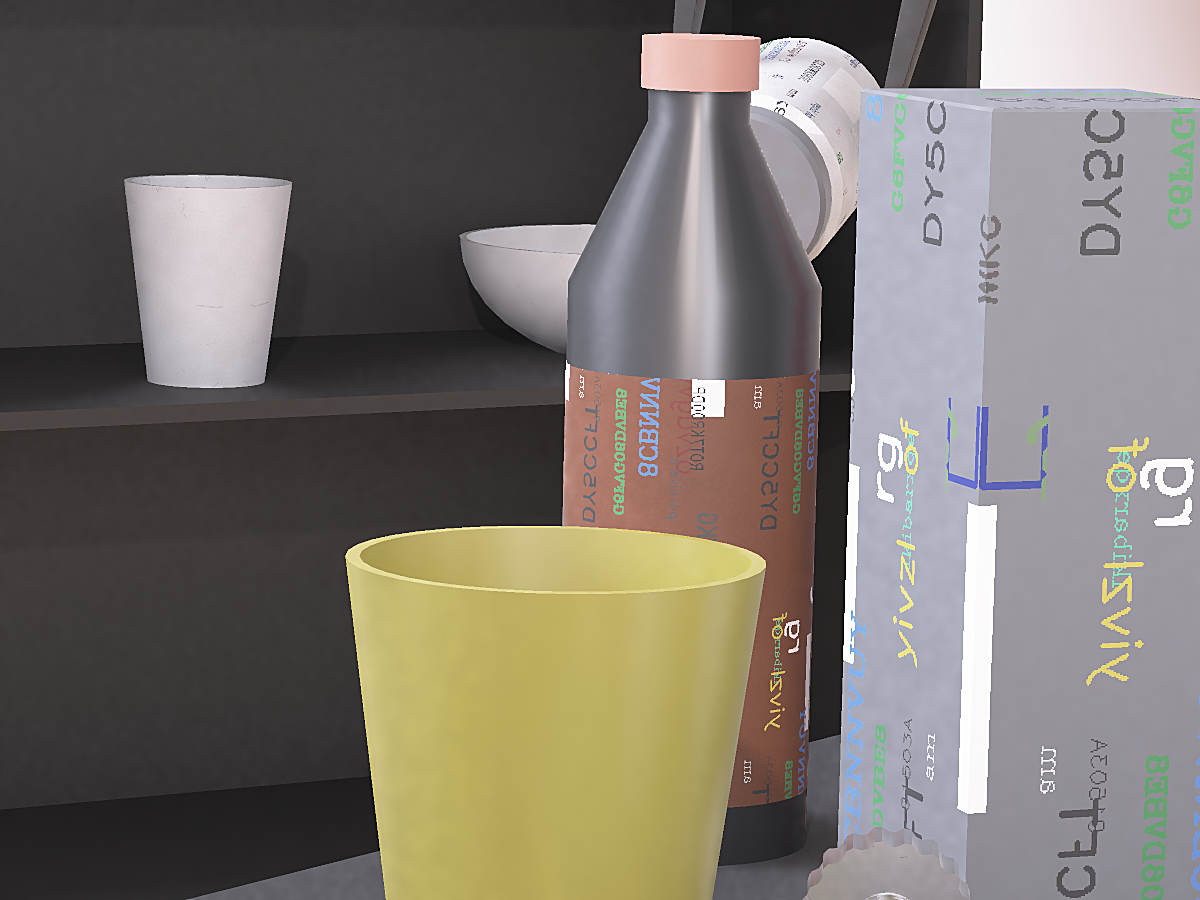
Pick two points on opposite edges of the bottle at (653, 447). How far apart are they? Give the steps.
Physical span ≈ 6.4 cm
Endpoints: (564, 445), (816, 452)
Apparent span = √((816 − 564)² + (452 − 445)²) = 252 px
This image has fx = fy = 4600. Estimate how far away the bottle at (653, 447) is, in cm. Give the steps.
Distance = focal length × physical span / apparent span = 4600 × 6.4 / 252 = 116.8 cm
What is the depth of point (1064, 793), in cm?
107.6
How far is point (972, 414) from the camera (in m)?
1.059
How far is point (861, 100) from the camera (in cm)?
111.3
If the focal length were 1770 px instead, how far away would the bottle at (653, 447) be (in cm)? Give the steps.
Distance = focal length × physical span / apparent span = 1770 × 6.4 / 252 = 45.0 cm
